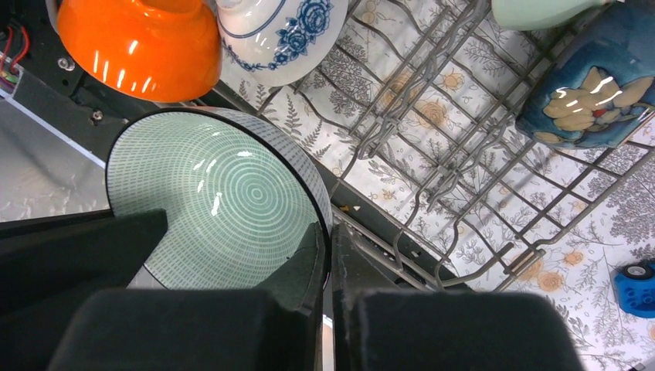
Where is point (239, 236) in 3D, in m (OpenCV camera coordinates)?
(-0.050, 0.026, 0.183)

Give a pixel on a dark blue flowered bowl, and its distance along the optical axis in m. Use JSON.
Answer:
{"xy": [590, 88], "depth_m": 0.227}

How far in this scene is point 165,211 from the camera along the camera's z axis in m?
0.173

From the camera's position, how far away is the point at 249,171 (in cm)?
17.0

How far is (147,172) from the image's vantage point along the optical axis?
0.161m

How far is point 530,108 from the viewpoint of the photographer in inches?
10.23

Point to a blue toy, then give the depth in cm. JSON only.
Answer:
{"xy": [637, 287], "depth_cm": 37.3}

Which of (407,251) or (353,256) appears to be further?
(407,251)

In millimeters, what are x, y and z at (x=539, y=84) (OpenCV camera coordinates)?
(156, -78, 248)

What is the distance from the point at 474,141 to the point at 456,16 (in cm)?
12.4

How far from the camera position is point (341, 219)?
0.385m

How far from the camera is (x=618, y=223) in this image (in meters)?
0.378

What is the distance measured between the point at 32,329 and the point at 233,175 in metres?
0.101

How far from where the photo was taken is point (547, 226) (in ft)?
1.255

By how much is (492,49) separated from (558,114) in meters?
0.102

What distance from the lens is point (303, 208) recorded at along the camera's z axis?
6.44 inches

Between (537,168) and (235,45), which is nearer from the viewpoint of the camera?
(235,45)

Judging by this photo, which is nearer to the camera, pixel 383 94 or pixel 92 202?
pixel 383 94

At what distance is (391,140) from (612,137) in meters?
0.182
